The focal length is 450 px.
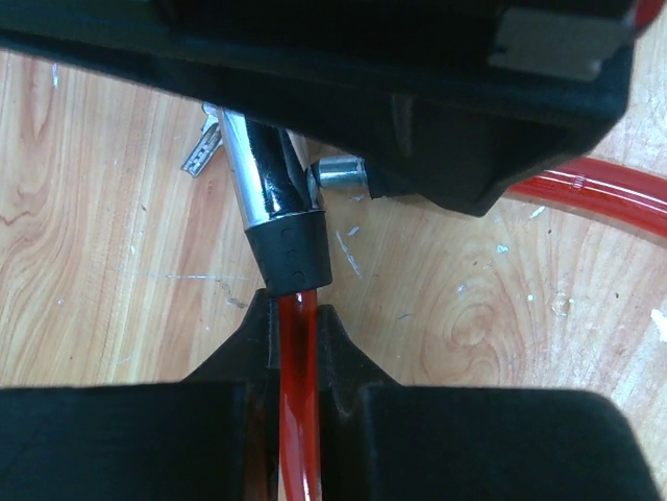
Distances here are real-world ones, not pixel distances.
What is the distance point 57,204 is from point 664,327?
22.0 cm

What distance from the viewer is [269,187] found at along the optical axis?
0.124 m

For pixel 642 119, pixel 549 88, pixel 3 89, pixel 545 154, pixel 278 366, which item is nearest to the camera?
pixel 549 88

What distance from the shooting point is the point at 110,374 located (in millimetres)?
187

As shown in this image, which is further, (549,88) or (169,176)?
(169,176)

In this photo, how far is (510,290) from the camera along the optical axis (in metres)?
0.135

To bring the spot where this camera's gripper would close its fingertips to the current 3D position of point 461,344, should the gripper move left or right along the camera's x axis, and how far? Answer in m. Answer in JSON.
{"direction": "right", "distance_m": 0.049}

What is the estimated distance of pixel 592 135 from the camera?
54 mm

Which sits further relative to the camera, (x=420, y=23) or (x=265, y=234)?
(x=265, y=234)

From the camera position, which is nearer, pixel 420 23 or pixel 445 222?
pixel 420 23

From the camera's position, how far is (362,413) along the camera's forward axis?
36mm

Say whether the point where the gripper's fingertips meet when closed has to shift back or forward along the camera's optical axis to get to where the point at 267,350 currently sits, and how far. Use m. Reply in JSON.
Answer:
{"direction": "back", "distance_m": 0.049}

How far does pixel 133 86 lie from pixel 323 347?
13.0 cm

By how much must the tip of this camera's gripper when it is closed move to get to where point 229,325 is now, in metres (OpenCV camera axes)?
(-0.030, 0.008, 0.017)

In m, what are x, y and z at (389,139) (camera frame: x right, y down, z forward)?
(0.012, -0.024, 0.100)

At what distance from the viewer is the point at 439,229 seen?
0.140m

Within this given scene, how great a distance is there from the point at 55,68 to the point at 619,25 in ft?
0.682

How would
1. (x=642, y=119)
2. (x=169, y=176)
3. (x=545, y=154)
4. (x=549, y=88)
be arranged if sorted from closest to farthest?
(x=549, y=88)
(x=545, y=154)
(x=642, y=119)
(x=169, y=176)

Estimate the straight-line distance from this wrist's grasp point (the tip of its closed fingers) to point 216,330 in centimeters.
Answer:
4.1

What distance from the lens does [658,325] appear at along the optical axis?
0.125 metres

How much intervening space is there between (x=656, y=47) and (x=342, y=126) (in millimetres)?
88

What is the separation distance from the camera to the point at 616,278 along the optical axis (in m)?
0.127

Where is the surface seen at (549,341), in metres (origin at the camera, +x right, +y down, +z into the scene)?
(0.063, 0.027, 0.133)

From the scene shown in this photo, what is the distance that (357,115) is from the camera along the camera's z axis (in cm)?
9.3

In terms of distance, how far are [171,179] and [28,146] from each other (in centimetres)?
7.7

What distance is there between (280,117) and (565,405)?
6.6cm

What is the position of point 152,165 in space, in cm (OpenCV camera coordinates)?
(-7.0, -3.3, 16.9)
